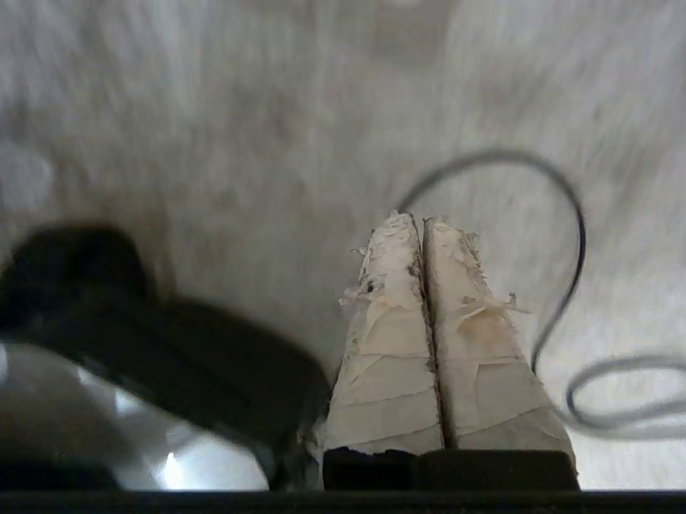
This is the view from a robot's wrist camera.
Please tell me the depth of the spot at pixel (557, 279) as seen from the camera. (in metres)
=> ~0.473 metres
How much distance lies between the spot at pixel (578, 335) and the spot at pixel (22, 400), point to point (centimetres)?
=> ~50.2 centimetres
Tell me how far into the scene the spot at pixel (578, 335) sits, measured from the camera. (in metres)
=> ~0.496 metres
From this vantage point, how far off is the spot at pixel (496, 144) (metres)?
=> ~0.430 metres
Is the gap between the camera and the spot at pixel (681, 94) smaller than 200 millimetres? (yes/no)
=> no
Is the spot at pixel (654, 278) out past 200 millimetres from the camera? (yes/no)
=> yes
